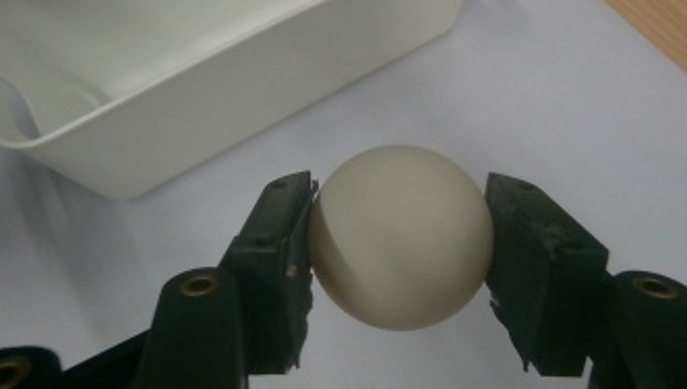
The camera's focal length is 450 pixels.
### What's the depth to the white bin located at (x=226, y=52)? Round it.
It's 8 in away.

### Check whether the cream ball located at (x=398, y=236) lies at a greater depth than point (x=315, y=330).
no

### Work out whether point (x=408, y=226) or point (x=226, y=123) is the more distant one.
Looks like point (x=226, y=123).

